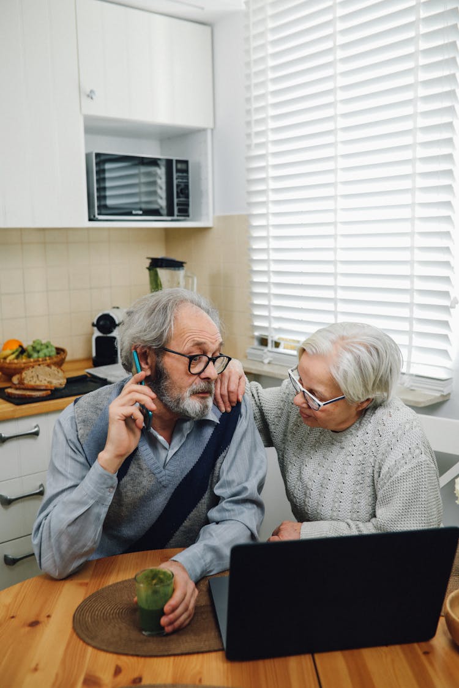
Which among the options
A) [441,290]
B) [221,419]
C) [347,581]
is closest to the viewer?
[347,581]

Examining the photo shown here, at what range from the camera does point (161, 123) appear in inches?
112

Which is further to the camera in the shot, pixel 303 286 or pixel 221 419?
pixel 303 286

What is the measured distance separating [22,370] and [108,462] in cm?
138

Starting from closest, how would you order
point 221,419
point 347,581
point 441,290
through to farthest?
point 347,581
point 221,419
point 441,290

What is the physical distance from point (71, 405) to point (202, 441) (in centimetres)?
34

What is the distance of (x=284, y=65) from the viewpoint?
102 inches

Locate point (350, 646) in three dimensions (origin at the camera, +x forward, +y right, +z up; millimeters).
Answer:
(1027, 202, -506)

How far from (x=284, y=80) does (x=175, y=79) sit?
56 centimetres

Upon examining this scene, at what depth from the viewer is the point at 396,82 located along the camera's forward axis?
2.14 m

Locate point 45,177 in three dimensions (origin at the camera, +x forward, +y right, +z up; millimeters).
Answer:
(2551, -764, 692)

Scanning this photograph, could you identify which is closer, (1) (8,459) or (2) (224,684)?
(2) (224,684)

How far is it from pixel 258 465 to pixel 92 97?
1825mm

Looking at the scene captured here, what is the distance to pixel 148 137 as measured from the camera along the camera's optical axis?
3.24 metres

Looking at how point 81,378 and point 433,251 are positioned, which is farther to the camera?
point 81,378

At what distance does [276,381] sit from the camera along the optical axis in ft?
9.15

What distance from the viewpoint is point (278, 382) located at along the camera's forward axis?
2.77 m

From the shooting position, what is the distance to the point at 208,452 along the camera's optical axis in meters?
1.51

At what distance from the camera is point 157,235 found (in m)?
3.41

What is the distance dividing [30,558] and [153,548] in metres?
1.18

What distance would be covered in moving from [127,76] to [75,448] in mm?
1903

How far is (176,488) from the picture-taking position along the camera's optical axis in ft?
4.90

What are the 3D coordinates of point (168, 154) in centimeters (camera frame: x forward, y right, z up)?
(331, -33, 102)
